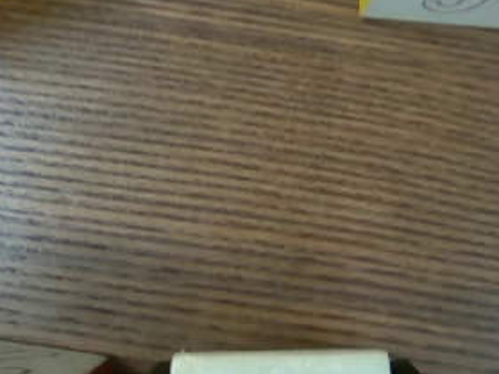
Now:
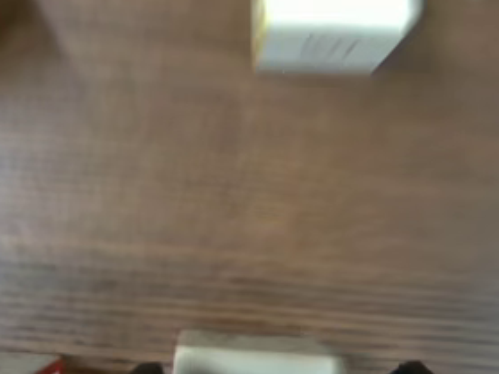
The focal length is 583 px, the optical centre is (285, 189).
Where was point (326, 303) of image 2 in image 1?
[433, 312]
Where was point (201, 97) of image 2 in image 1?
[292, 47]
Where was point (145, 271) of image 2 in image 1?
[214, 257]
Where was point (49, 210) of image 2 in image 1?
[101, 175]
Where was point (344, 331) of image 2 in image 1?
[453, 349]
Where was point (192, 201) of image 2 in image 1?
[275, 175]
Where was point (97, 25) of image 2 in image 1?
out of view
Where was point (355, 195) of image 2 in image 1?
[475, 180]
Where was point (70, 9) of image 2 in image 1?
out of view
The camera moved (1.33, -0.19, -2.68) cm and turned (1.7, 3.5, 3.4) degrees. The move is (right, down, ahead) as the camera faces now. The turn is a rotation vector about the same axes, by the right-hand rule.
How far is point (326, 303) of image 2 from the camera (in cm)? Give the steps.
In image 1: (433, 312)
Lens distortion: small
Without the rotation = (433, 312) rotated by (-1.7, -3.5, -3.4) degrees = (404, 320)
Disparity in x = 404 - 326 = 78 px
Pixels from centre = 404 - 285 = 119 px
Depth = (focal length * move right - pixels from centre * move ahead) / disparity = (583 * 1.33 - 119 * (-2.68)) / 78 = (775.39 - (-318.92)) / 78 = 1094.31 / 78 = 14.0 cm
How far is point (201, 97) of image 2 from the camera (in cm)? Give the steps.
In image 1: (292, 47)
Lens distortion: small
Without the rotation = (292, 47) rotated by (-1.7, -3.5, -3.4) degrees = (249, 66)
Disparity in x = 249 - 201 = 48 px
Pixels from centre = 249 - 285 = -36 px
Depth = (focal length * move right - pixels from centre * move ahead) / disparity = (583 * 1.33 - (-36) * (-2.68)) / 48 = (775.39 - 96.48) / 48 = 678.91 / 48 = 14.1 cm
